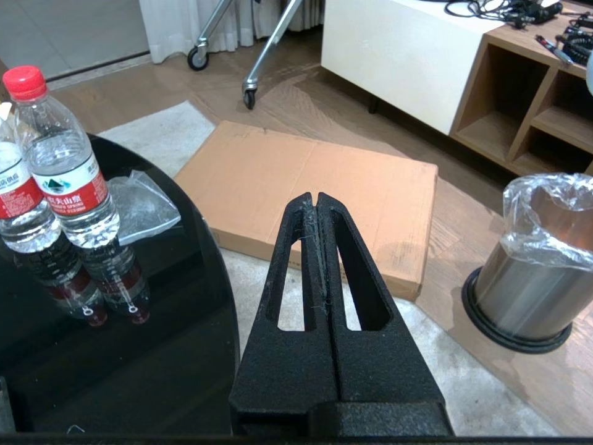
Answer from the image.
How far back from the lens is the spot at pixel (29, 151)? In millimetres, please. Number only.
375
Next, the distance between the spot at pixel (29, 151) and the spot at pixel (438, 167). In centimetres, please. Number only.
123.4
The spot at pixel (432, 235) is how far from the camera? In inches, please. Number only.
45.0
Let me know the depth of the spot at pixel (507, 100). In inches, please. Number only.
52.2
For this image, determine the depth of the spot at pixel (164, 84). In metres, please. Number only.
1.789
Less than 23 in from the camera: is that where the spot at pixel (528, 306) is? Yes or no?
no
